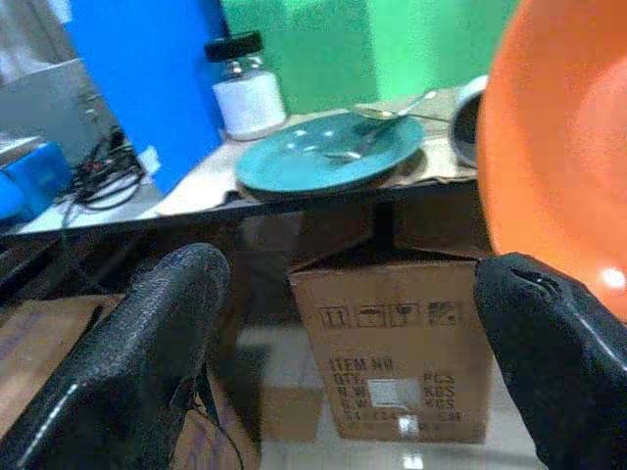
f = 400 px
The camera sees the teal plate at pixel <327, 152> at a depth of 52.7 cm.
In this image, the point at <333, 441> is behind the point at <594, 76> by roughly 69.6 cm.
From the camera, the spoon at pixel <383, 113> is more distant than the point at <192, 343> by 41.5 cm.
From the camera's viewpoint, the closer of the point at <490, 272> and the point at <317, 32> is the point at <490, 272>.
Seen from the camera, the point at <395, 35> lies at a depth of 63.2 cm.
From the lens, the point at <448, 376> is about 72.6 cm away.
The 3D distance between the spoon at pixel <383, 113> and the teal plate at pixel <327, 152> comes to 8.7 cm.
